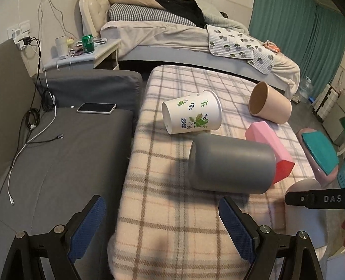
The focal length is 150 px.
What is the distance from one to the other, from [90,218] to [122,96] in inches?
22.84

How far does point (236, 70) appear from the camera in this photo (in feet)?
3.99

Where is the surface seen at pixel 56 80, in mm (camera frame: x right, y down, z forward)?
(-511, -289, 511)

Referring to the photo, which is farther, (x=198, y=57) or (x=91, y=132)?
(x=198, y=57)

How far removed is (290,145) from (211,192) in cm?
26.1

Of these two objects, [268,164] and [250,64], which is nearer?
[268,164]

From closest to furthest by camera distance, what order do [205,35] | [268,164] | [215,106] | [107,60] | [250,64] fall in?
[268,164], [215,106], [107,60], [205,35], [250,64]

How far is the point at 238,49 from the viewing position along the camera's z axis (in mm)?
1067

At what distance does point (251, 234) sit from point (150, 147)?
19.1 centimetres

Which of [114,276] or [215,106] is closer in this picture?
[114,276]

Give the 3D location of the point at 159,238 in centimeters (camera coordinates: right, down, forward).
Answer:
(-1.3, 11.0, 14.7)

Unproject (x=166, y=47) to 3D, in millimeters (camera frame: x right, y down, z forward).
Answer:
(-32, -747, 1094)

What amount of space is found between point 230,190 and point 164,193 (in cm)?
8.3

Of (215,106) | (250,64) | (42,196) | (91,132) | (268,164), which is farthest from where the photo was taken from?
(250,64)

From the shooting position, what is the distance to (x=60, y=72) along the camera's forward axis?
21.42 inches

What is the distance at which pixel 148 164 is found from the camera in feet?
0.70

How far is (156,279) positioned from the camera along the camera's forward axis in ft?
0.37

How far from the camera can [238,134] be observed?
286 millimetres

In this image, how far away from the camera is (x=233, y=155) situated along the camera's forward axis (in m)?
0.16

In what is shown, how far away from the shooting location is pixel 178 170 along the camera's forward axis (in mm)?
213

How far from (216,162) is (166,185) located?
76 mm

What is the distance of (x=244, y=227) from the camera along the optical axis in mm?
70

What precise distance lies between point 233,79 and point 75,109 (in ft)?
2.13
